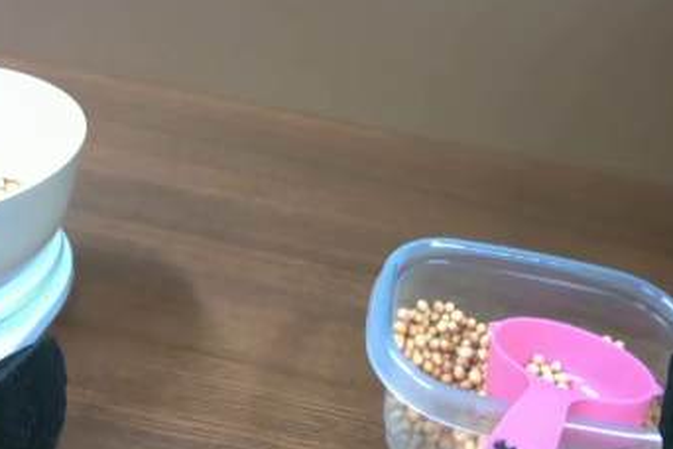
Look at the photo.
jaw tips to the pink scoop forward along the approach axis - 18.2 cm
